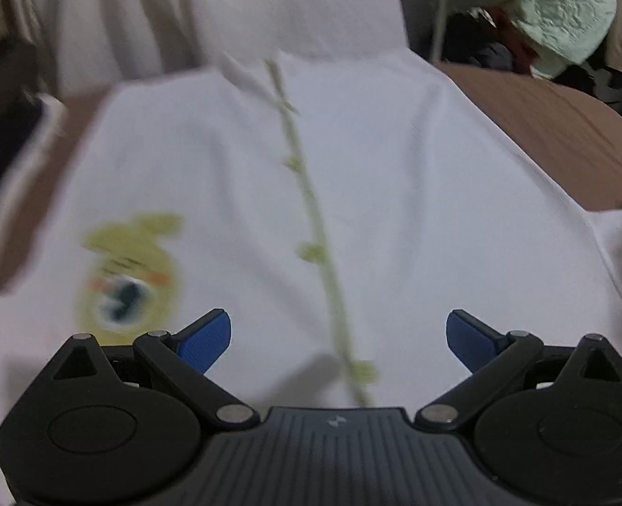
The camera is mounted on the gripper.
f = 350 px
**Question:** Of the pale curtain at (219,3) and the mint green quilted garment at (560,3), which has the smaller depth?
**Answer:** The pale curtain

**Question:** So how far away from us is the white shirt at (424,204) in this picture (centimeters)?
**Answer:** 29.5 centimeters

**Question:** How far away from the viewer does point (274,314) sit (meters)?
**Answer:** 0.231 meters

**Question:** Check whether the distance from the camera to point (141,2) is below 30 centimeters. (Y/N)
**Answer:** N

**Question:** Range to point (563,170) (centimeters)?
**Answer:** 34.6 centimeters

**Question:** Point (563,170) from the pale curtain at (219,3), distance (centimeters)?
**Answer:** 65.5 centimeters

